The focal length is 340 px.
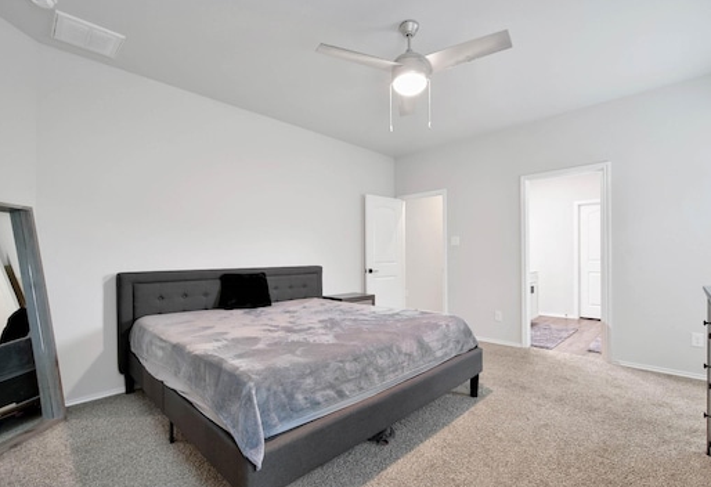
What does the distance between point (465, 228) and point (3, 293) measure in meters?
4.70

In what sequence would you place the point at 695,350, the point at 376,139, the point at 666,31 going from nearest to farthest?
the point at 666,31
the point at 695,350
the point at 376,139

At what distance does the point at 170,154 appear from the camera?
3.21m

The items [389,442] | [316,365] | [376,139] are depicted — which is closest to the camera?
[316,365]

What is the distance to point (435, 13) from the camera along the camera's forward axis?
7.51ft

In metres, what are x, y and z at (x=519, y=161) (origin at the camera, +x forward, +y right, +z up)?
(4.33, 2.03, 1.01)

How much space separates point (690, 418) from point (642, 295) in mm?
1407

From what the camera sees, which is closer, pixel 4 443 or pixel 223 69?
pixel 4 443

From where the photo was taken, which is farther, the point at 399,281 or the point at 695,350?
the point at 399,281

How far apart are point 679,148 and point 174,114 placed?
190 inches

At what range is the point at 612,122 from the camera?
3694 mm

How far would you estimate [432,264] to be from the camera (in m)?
6.07

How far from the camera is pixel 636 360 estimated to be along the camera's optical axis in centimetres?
348

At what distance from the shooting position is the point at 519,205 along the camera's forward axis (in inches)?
169

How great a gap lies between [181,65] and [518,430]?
12.5ft

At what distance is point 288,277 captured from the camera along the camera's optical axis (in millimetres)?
4040

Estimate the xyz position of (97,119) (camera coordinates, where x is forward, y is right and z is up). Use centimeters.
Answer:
(281, -217, 103)

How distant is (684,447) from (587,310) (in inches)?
180

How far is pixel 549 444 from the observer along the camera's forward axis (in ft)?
6.78

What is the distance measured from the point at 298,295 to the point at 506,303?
8.73 ft

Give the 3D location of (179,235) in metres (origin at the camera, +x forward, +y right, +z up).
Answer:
(3.24, -1.72, 0.07)

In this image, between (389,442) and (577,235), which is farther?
(577,235)

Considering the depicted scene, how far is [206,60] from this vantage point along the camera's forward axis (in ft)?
9.26
